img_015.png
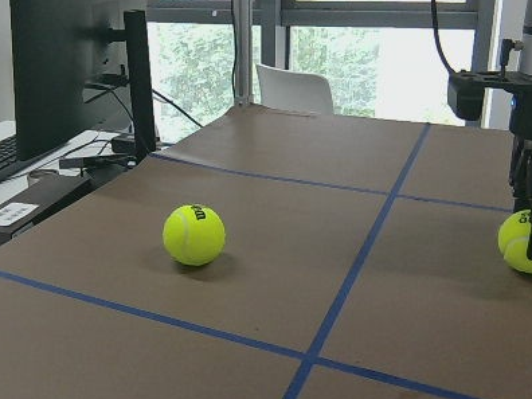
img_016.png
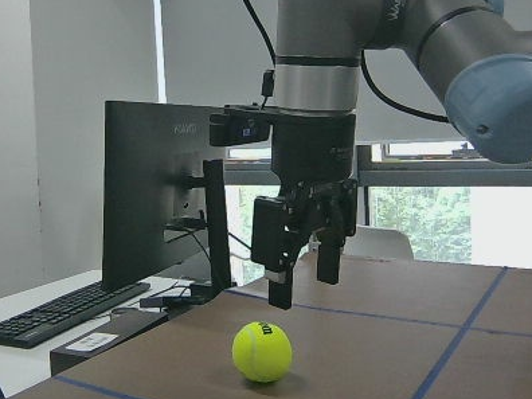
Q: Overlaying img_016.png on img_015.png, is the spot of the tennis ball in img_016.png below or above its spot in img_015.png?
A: below
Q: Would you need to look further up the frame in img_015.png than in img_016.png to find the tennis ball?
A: yes
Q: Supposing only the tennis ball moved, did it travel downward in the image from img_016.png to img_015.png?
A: no
